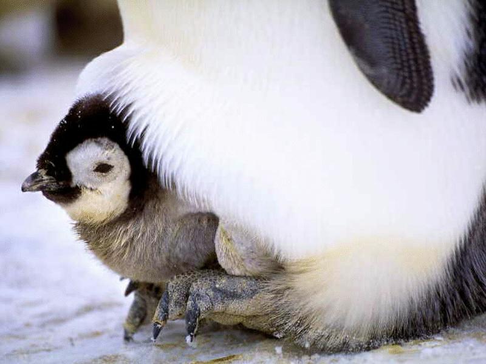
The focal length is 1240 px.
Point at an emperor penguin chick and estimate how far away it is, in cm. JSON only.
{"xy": [120, 204], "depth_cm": 67.4}
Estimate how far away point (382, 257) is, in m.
0.637
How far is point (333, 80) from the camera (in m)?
0.621
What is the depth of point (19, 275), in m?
0.901
